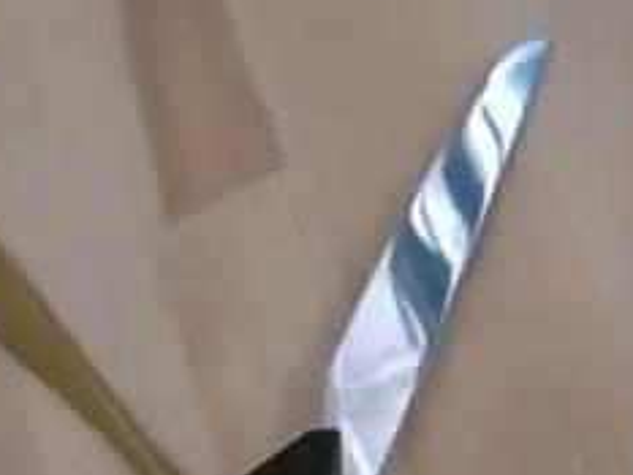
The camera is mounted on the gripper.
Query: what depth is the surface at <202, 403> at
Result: about 19.3 cm
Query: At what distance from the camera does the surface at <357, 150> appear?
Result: about 18.7 cm
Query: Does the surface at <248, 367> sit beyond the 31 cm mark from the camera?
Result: nope
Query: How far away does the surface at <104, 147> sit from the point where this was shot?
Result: about 21.2 cm
